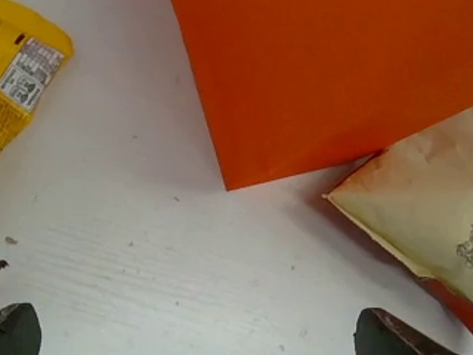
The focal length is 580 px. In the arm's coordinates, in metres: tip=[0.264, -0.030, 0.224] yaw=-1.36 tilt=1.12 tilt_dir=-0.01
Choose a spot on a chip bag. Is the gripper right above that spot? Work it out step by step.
Chip bag: pixel (8, 55)
Spot straight below the gripper: (60, 344)
Gap right in the picture ≈ -0.042 m
Gap up in the picture ≈ 0.161 m
Picture right, in the arm's axes = (cos(yaw), sin(yaw)) = (cos(-1.36), sin(-1.36)) = (0.209, -0.978)
Picture up, in the arm's axes = (-sin(yaw), cos(yaw)) = (0.978, 0.209)
Move = gap right × picture right + gap up × picture up = -0.042 × (0.209, -0.978) + 0.161 × (0.978, 0.209) = (0.149, 0.075) m
Target = tip + move = (0.264, -0.030) + (0.149, 0.075) = (0.413, 0.045) m
Length of the move = √(0.149² + 0.075²) = 0.167 m
Lined up (within 0.02 m)? 0.167 ≥ 0.02, so no
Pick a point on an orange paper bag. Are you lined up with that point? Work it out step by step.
Orange paper bag: pixel (349, 19)
Spot straight below the gripper: (60, 344)
Gap right in the picture ≈ 0.084 m
Gap up in the picture ≈ 0.129 m
Picture right, in the arm's axes = (cos(yaw), sin(yaw)) = (cos(-1.36), sin(-1.36)) = (0.209, -0.978)
Picture up, in the arm's axes = (-sin(yaw), cos(yaw)) = (0.978, 0.209)
Move = gap right × picture right + gap up × picture up = 0.084 × (0.209, -0.978) + 0.129 × (0.978, 0.209) = (0.144, -0.055) m
Target = tip + move = (0.264, -0.030) + (0.144, -0.055) = (0.408, -0.085) m
Length of the move = √(0.144² + (-0.055)²) = 0.154 m
Lined up (within 0.02 m)? 0.154 ≥ 0.02, so no
